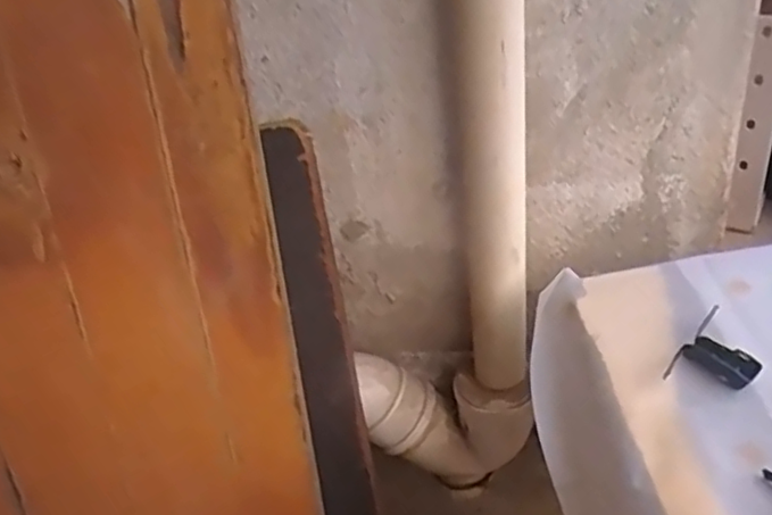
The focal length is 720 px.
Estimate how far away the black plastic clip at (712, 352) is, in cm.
47.8
